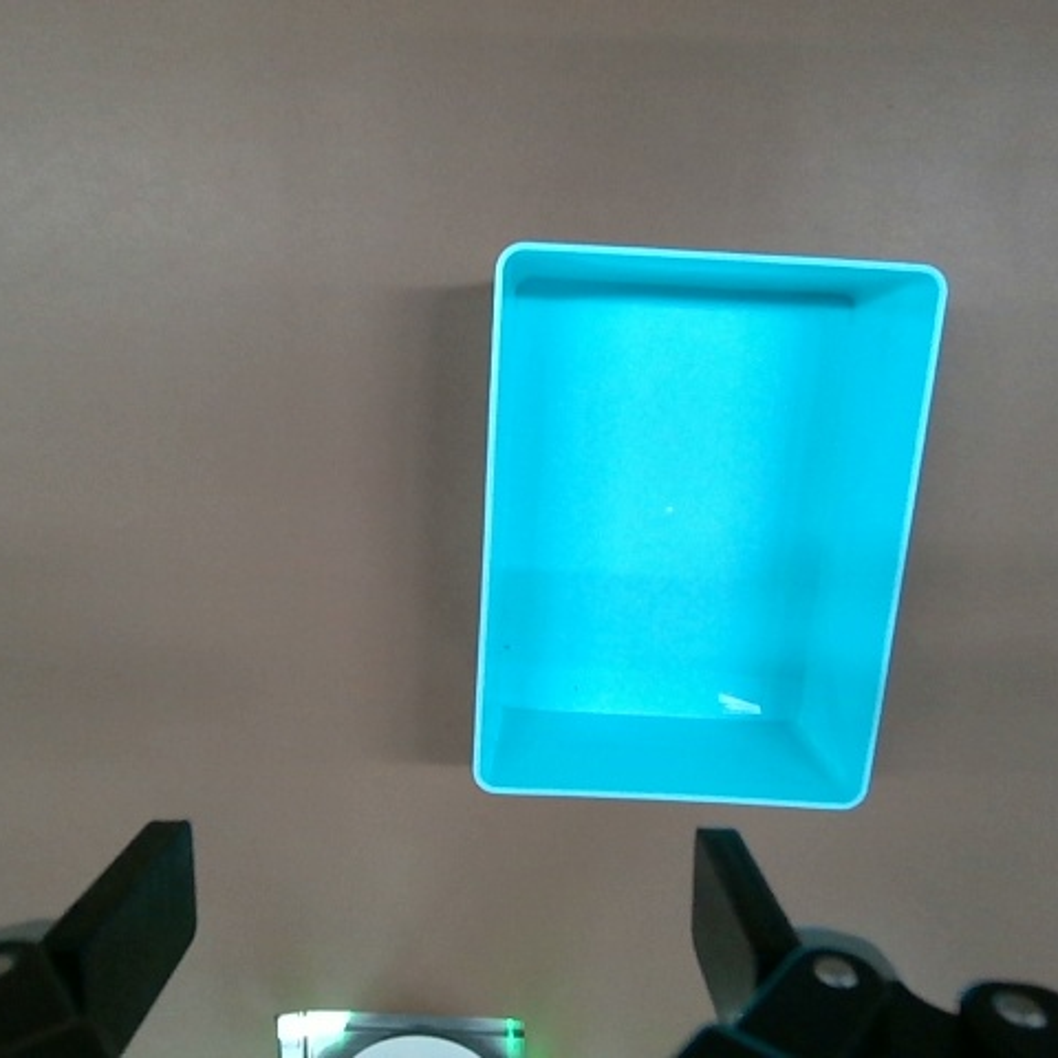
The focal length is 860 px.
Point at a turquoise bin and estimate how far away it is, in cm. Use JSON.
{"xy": [682, 783], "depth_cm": 53.2}
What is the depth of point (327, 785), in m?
0.623
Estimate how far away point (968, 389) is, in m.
0.552
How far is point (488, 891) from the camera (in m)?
0.641
